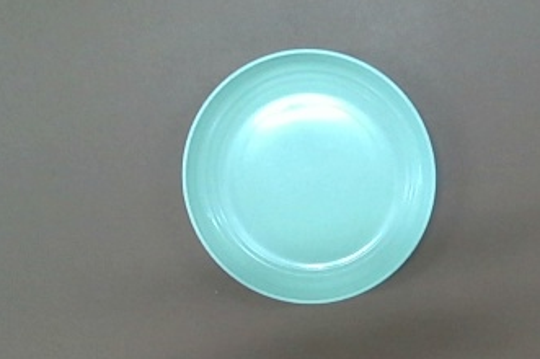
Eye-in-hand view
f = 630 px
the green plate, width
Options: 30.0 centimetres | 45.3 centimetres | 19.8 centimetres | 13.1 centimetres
19.8 centimetres
